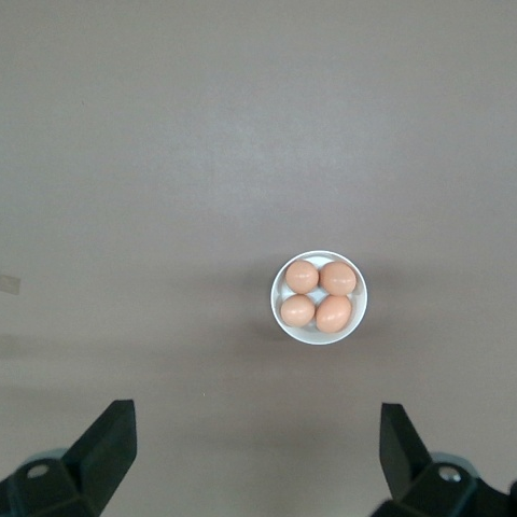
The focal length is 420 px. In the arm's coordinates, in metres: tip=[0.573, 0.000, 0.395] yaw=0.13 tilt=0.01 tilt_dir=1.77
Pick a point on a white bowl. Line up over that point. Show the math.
White bowl: pixel (309, 334)
Spot straight below the gripper: (278, 278)
Gap right in the picture: about 0.040 m
Gap up in the picture: about -0.074 m
Picture right, in the arm's axes = (cos(yaw), sin(yaw)) = (cos(0.13), sin(0.13)) = (0.992, 0.130)
Picture up, in the arm's axes = (-sin(yaw), cos(yaw)) = (-0.130, 0.992)
Move = gap right * picture right + gap up * picture up = 0.040 * (0.992, 0.130) + (-0.074) * (-0.130, 0.992) = (0.049, -0.068) m
Target = tip + move = (0.573, 0.000) + (0.049, -0.068) = (0.622, -0.068) m
Length of the move = sqrt(0.049^2 + (-0.068)^2) = 0.084 m
Lined up before moving (within 0.02 m)? 0.084 >= 0.02, so no
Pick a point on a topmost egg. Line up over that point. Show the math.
Topmost egg: pixel (302, 277)
Spot straight below the gripper: (278, 278)
Gap right in the picture: about 0.030 m
Gap up in the picture: about 0.003 m
Picture right, in the arm's axes = (cos(yaw), sin(yaw)) = (cos(0.13), sin(0.13)) = (0.992, 0.130)
Picture up, in the arm's axes = (-sin(yaw), cos(yaw)) = (-0.130, 0.992)
Move = gap right * picture right + gap up * picture up = 0.030 * (0.992, 0.130) + 0.003 * (-0.130, 0.992) = (0.029, 0.007) m
Target = tip + move = (0.573, 0.000) + (0.029, 0.007) = (0.602, 0.007) m
Length of the move = sqrt(0.029^2 + 0.007^2) = 0.030 m
Lined up before moving (within 0.02 m)? 0.030 >= 0.02, so no
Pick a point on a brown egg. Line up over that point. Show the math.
Brown egg: pixel (333, 315)
Spot straight below the gripper: (278, 278)
Gap right in the picture: about 0.068 m
Gap up in the picture: about -0.045 m
Picture right, in the arm's axes = (cos(yaw), sin(yaw)) = (cos(0.13), sin(0.13)) = (0.992, 0.130)
Picture up, in the arm's axes = (-sin(yaw), cos(yaw)) = (-0.130, 0.992)
Move = gap right * picture right + gap up * picture up = 0.068 * (0.992, 0.130) + (-0.045) * (-0.130, 0.992) = (0.073, -0.036) m
Target = tip + move = (0.573, 0.000) + (0.073, -0.036) = (0.646, -0.036) m
Length of the move = sqrt(0.073^2 + (-0.036)^2) = 0.081 m
Lined up before moving (within 0.02 m)? 0.081 >= 0.02, so no
